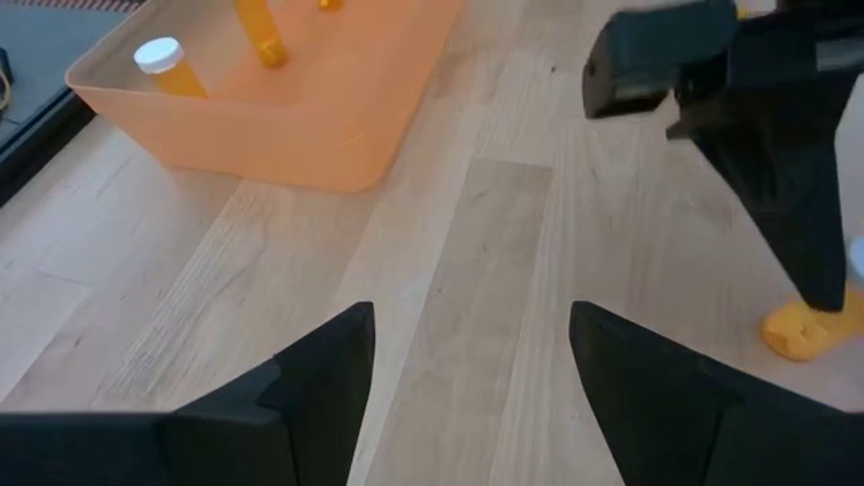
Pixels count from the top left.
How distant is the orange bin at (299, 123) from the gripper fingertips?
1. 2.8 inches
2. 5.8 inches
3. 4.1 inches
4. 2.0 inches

2. 5.8 inches

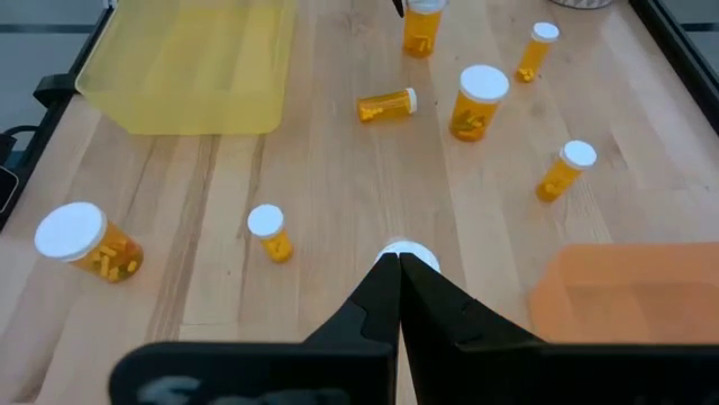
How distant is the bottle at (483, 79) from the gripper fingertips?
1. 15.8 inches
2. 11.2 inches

2. 11.2 inches

